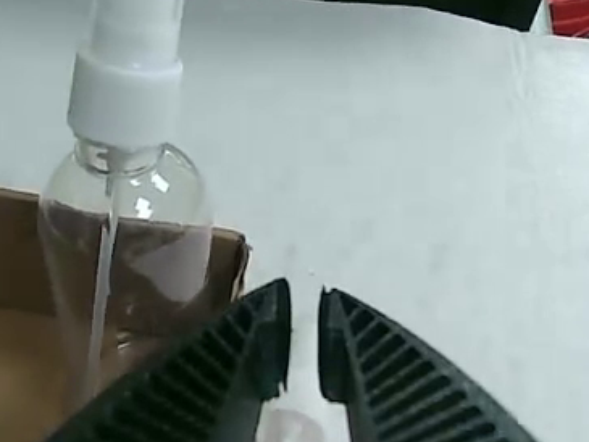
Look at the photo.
(1) Tell me whether the point at (7, 229) is closer to the camera than the point at (496, 304).
Solution: yes
(2) Q: distance between the point at (29, 20) and the point at (278, 368)? Answer in a sentence.
Solution: Between the point at (29, 20) and the point at (278, 368), the distance is 12.6 inches.
(3) Give me the range from the camera to the point at (488, 223). Answer in a sentence.
Solution: In this image, the depth of the point at (488, 223) is roughly 12.2 inches.
(4) Can you tell how far the point at (278, 368) is from the camera? Answer in a sentence.
Solution: The depth of the point at (278, 368) is 5.2 inches.
(5) Say the depth of the point at (246, 131). Answer in a sentence.
Solution: From the lens, the point at (246, 131) is about 13.4 inches away.
(6) Distance from camera: which is greater, the point at (510, 178) or the point at (29, 20)? Answer in a sentence.
Solution: For the point at (510, 178) versus the point at (29, 20), the deeper object is the point at (29, 20).
(7) What's the length of the vector from the point at (510, 178) to the point at (246, 131)? Answer in a sentence.
Solution: The Euclidean distance from the point at (510, 178) to the point at (246, 131) measures 4.9 inches.
